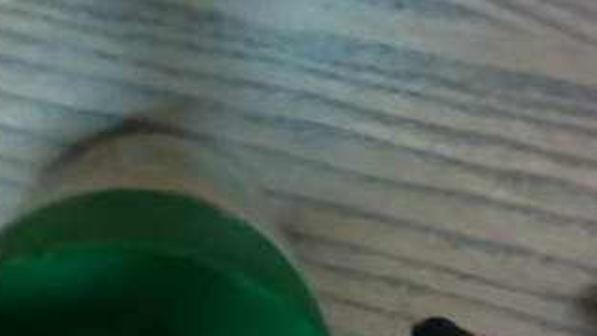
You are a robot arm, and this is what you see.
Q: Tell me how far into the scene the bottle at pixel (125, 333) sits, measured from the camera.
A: 0.067 m
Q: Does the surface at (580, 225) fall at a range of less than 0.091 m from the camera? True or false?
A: False
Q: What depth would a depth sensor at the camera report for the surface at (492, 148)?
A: 0.172 m
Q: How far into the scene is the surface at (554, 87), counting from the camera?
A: 0.172 m
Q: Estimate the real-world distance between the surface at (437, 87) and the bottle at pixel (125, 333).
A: 0.120 m
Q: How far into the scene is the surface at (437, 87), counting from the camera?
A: 0.166 m
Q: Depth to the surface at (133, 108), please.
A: 0.152 m
